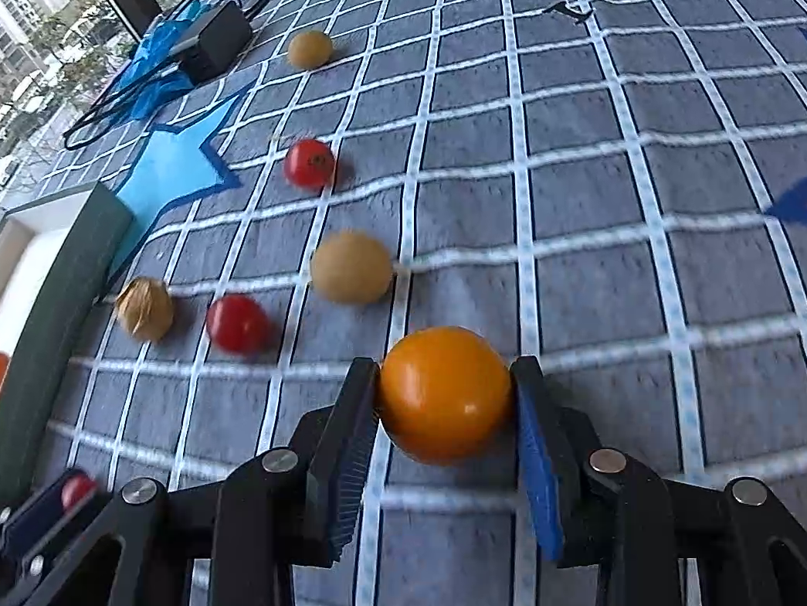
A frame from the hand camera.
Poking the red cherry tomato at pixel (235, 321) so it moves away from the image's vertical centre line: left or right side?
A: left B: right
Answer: B: right
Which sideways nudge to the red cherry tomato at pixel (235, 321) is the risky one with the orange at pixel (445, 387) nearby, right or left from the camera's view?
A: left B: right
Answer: B: right
